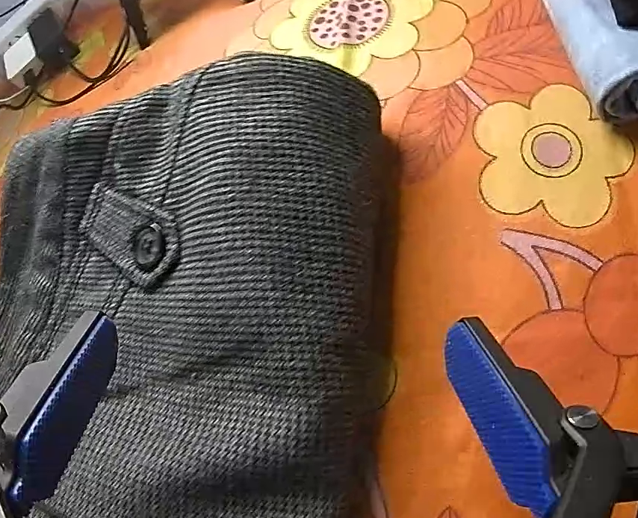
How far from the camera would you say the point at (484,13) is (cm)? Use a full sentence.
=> The distance from the camera to the point at (484,13) is 21.1 centimeters.
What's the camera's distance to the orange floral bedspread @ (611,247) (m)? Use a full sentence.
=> The orange floral bedspread @ (611,247) lies at roughly 0.145 meters from the camera.
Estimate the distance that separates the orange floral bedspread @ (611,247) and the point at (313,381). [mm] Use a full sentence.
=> The vector from the orange floral bedspread @ (611,247) to the point at (313,381) has a length of 115 millimeters.
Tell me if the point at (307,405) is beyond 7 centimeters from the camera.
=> yes
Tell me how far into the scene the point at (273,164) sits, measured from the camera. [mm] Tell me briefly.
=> The point at (273,164) is at a depth of 152 millimeters.
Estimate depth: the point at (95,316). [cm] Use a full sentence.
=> In camera coordinates, the point at (95,316) has a depth of 10.1 centimeters.
